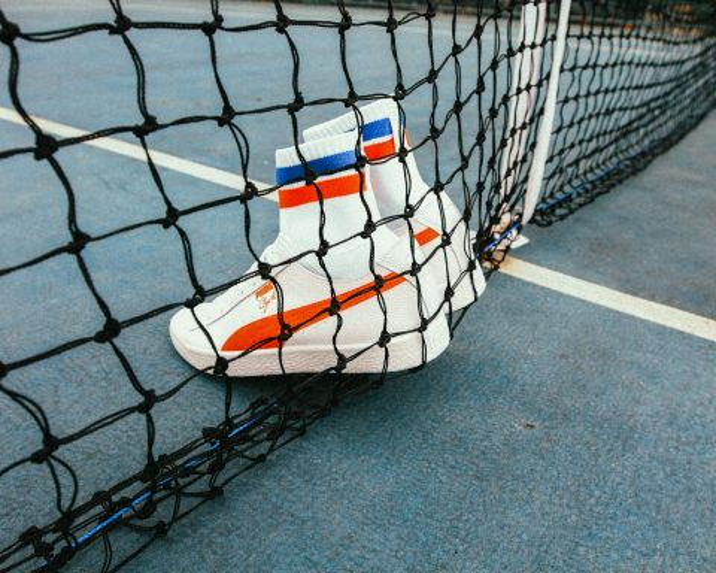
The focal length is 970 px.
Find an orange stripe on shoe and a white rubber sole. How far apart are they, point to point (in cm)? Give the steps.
Orange stripe on shoe: at (302, 317), depth ~ 100.2 cm
White rubber sole: at (325, 354), depth ~ 100.9 cm
Difference across the image ~ 4.6 cm
Depth difference = 100.9 - 100.2 = 0.7 cm
Distance = sqrt(difference across the image**2 + depth difference**2) = sqrt(4.6**2 + 0.7**2) = 4.7 cm
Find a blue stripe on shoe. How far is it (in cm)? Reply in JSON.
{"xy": [316, 166], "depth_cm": 94.7}
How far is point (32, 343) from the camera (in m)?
1.14
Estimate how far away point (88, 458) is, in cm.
96.5
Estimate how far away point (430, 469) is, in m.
0.97
